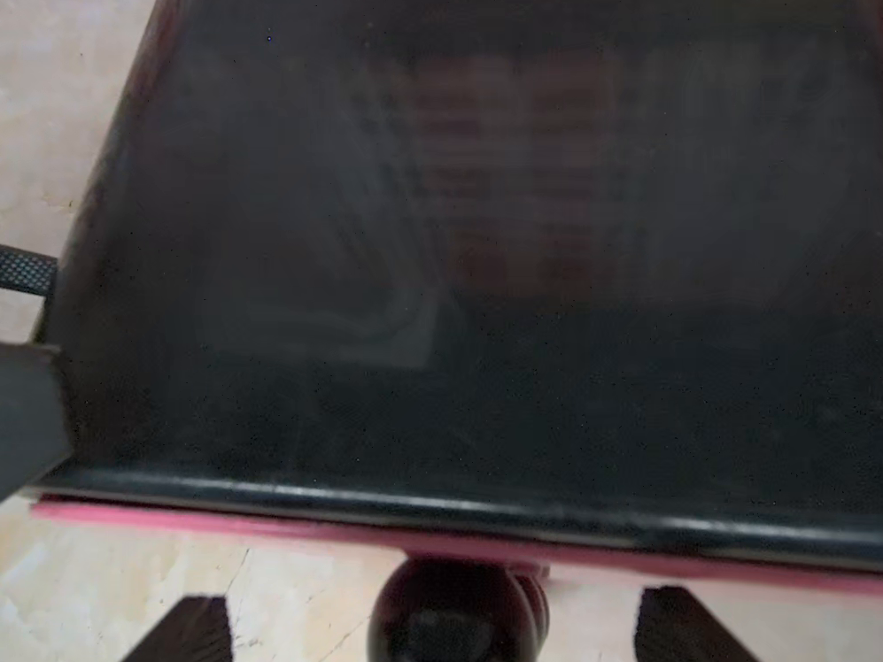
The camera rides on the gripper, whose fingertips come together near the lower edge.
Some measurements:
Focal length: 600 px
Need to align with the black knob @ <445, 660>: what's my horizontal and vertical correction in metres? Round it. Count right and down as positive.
(0.00, 0.01)

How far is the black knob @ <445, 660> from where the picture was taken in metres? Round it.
0.10

